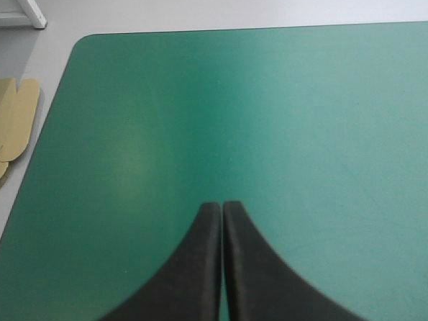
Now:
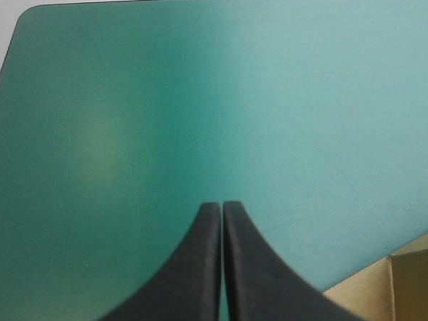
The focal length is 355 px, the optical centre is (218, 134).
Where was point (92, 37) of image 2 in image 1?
[137, 64]
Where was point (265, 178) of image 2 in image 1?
[294, 197]
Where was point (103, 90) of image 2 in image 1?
[146, 111]
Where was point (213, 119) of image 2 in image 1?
[245, 141]
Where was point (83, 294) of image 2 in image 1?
[121, 298]
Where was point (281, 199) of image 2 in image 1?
[310, 219]
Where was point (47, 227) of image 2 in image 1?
[91, 234]
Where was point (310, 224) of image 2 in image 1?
[338, 244]
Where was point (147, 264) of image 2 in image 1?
hidden
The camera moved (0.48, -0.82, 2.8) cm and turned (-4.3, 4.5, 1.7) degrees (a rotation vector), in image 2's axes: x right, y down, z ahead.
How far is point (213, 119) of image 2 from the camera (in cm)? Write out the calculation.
Match in image 1: (245, 141)
Lens distortion: small
Corrected for the turn = (245, 141) rotated by (4.3, -4.5, -1.7) degrees = (217, 114)
Disparity in y = 114 - 119 = -5 px, too small to triangulate
Estimated depth ≈ 42.1 cm
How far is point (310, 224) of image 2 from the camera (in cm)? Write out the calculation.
Match in image 1: (338, 244)
Lens distortion: small
Corrected for the turn = (338, 244) rotated by (4.3, -4.5, -1.7) degrees = (308, 210)
Disparity in y = 210 - 224 = -14 px
Pixels from centre = 210 - 134 = 76 px
Depth = (focal length × move down - pixels from centre × move ahead) / disparity = (355 × (-0.82) - 76 × 2.8) / (-14) = (-291.1 - 212.8) / (-14) = -503.9 / (-14) = 36.0 cm
